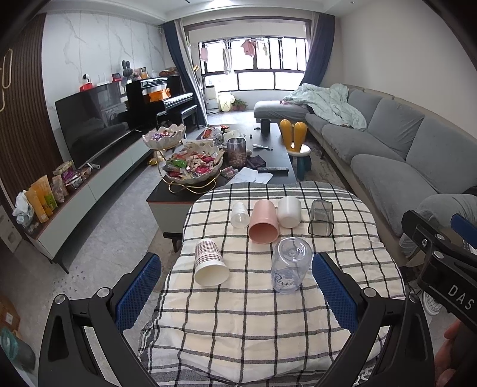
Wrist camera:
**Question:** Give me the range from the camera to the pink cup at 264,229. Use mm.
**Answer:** 444mm

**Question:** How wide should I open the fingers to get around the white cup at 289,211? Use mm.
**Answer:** 64mm

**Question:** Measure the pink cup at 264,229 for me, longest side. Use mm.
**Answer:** 117mm

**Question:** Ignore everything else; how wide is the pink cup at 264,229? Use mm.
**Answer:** 66mm

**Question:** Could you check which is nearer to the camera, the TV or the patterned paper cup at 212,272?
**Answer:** the patterned paper cup

